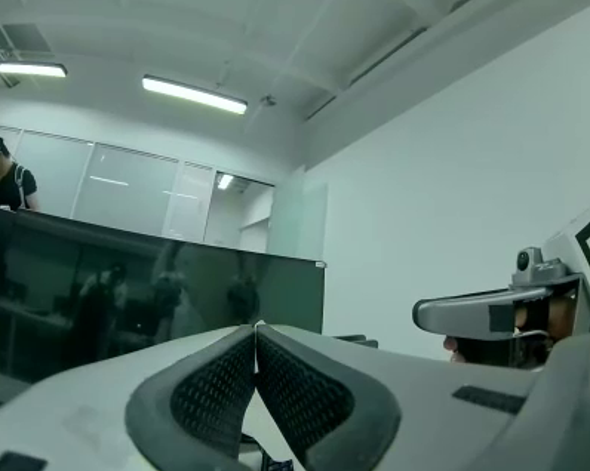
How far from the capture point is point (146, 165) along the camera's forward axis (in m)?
2.264

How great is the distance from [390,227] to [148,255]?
1711 mm

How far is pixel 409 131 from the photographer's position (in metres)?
1.683

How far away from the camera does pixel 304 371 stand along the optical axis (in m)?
0.077

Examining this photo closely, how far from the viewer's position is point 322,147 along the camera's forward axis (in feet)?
9.291

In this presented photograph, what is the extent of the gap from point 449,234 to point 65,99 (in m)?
4.260

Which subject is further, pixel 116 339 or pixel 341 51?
pixel 341 51

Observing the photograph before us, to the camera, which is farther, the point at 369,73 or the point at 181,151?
the point at 181,151

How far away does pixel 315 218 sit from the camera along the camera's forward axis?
2.552 metres

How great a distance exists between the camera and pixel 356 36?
1.920 meters

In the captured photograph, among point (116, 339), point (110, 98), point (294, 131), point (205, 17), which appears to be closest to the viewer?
point (116, 339)

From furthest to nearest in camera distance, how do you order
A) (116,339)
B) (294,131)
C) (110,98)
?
1. (294,131)
2. (110,98)
3. (116,339)

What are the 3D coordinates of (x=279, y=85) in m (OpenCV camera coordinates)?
(-0.145, -2.097, 2.736)

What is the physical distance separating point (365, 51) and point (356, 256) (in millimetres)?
2303

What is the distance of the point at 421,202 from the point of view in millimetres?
1520

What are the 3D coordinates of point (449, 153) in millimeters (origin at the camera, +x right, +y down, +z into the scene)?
(1068, -525, 1363)

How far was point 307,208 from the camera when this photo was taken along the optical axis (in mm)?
2646

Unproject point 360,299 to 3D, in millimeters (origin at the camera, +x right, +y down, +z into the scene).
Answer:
(538, 519, 1807)

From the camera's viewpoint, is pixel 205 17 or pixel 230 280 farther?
pixel 205 17

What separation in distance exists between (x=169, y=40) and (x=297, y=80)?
5.607ft

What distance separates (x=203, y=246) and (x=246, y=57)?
8.686ft

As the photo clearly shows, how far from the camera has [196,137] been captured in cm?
256.9

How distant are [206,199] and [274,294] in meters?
2.535
